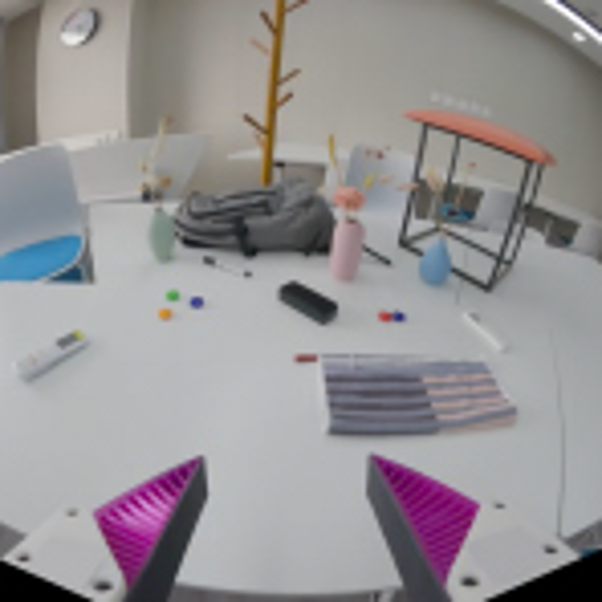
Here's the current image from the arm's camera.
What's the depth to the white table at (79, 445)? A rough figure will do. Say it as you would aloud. forty-one centimetres
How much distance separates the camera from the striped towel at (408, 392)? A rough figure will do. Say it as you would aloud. fifty-seven centimetres
